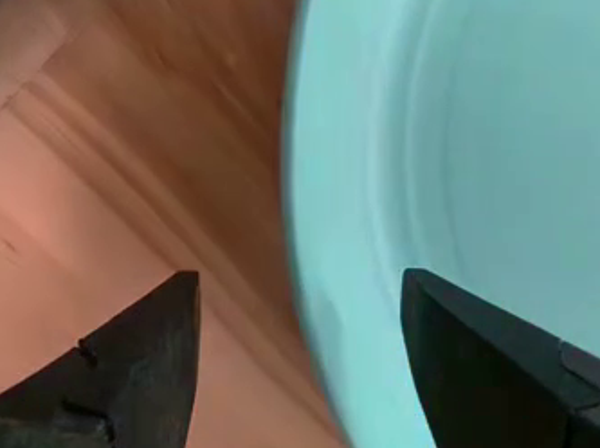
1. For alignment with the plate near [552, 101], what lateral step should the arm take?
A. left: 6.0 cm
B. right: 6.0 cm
B
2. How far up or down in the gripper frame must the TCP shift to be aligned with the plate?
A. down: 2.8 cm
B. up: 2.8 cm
B
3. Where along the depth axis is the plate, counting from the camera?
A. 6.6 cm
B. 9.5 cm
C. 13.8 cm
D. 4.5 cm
C
